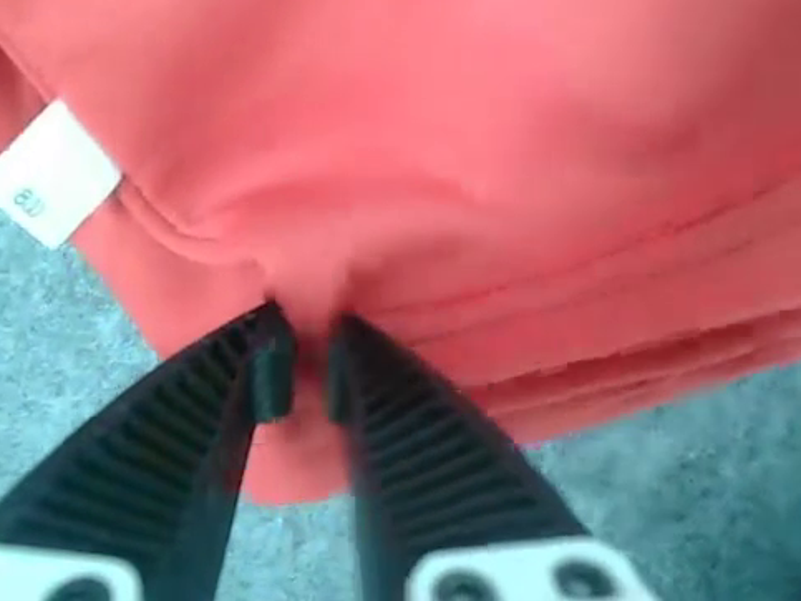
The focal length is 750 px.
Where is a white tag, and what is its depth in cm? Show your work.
Pixel: (53, 175)
Opposite edges: (13, 141), (89, 213)
Size in pixels = √((89 - 13)² + (213 - 141)²) = 105 px
Actual size ≈ 1.8 cm
Distance = focal length × actual size / size in pixels = 750 × 1.8 / 105 = 12.9 cm
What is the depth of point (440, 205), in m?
0.135
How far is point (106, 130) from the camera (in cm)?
13.0
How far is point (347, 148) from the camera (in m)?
0.134
